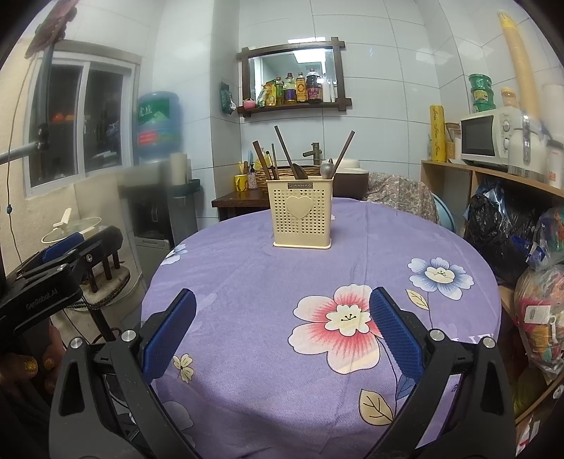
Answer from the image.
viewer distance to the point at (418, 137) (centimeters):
118.2
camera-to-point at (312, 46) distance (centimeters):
108.9
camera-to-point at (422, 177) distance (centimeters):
124.7
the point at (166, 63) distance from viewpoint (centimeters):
98.3
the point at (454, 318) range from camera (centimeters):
21.7
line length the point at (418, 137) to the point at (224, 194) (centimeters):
136.0
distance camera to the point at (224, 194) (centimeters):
129.4
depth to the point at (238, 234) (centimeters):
59.9
